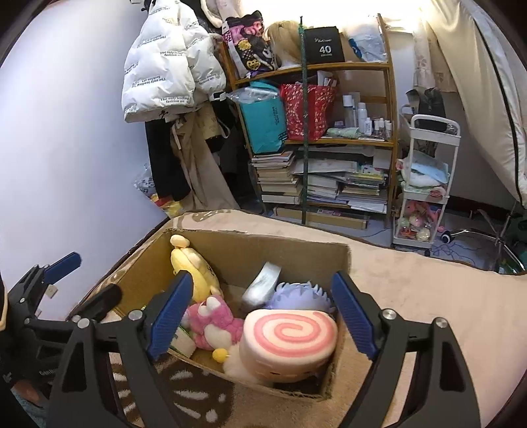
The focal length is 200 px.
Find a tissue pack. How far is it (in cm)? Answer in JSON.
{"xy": [261, 286], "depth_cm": 21.7}
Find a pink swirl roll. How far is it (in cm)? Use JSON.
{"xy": [290, 340], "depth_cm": 12.7}
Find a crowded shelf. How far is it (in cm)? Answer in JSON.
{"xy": [328, 139], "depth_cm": 76.3}
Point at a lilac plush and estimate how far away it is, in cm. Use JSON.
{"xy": [301, 296], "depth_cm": 19.9}
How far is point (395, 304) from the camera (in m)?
0.213
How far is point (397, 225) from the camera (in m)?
0.744
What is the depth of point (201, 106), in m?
0.852
